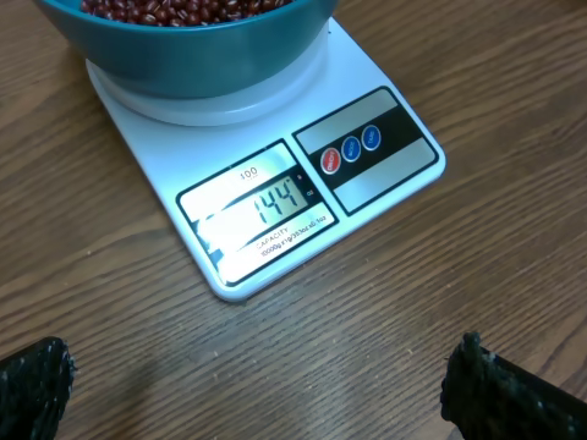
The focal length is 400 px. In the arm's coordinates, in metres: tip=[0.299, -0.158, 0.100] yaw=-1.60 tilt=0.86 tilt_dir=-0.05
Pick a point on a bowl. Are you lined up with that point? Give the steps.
Bowl: at (186, 62)
Where the gripper would land if lowered vertically: (257, 376)
Gap right in the image ≈ -0.031 m
Gap up in the image ≈ 0.114 m
Image right, in the arm's axes = (cos(yaw), sin(yaw)) = (cos(-1.60), sin(-1.60)) = (-0.029, -1.000)
Image up, in the arm's axes = (-sin(yaw), cos(yaw)) = (1.000, -0.029)
Move = gap right · image right + gap up · image up = -0.031 · (-0.029, -1.000) + 0.114 · (1.000, -0.029) = (0.115, 0.028) m
Goal = tip + move = (0.299, -0.158) + (0.115, 0.028) = (0.414, -0.130) m
Length of the move = √(0.115² + 0.028²) = 0.118 m
Lined up (within 0.02 m)? 0.118 ≥ 0.02, so no
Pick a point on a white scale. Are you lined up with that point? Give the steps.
White scale: at (281, 160)
Where the gripper would land if lowered vertically: (257, 376)
Gap right in the image ≈ 0.011 m
Gap up in the image ≈ 0.108 m
Image right, in the arm's axes = (cos(yaw), sin(yaw)) = (cos(-1.60), sin(-1.60)) = (-0.029, -1.000)
Image up, in the arm's axes = (-sin(yaw), cos(yaw)) = (1.000, -0.029)
Move = gap right · image right + gap up · image up = 0.011 · (-0.029, -1.000) + 0.108 · (1.000, -0.029) = (0.108, -0.014) m
Goal = tip + move = (0.299, -0.158) + (0.108, -0.014) = (0.407, -0.172) m
Length of the move = √(0.108² + (-0.014)²) = 0.109 m
Lined up (within 0.02 m)? 0.109 ≥ 0.02, so no
